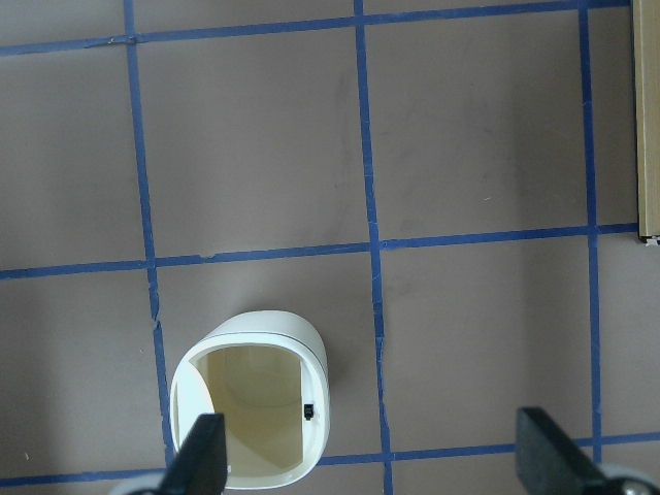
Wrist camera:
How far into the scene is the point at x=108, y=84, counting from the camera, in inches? The point at x=108, y=84 sits about 19.6 inches away.
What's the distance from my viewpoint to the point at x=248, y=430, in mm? 473 millimeters from the camera.
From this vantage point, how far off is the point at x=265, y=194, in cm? Maybe 51.1 centimeters.
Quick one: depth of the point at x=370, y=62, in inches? Depth: 19.7 inches.
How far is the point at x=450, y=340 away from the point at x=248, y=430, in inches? ~9.2 inches
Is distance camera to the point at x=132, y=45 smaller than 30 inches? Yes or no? Yes
